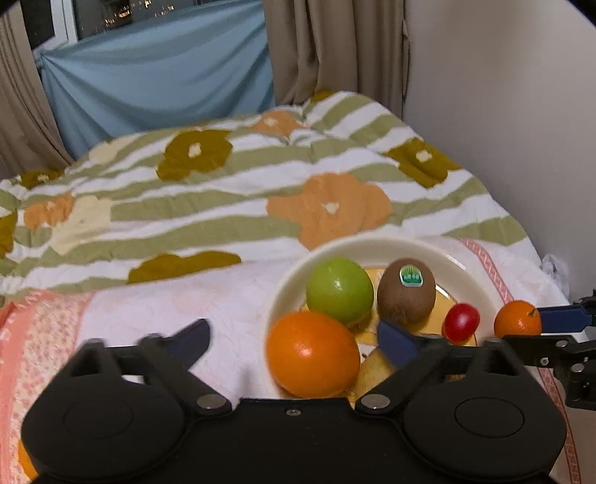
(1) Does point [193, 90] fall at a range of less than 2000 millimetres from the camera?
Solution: yes
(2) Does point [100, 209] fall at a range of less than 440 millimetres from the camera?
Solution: no
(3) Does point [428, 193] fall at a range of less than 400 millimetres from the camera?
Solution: no
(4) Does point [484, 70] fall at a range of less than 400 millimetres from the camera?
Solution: no
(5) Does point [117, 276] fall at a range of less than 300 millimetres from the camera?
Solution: no
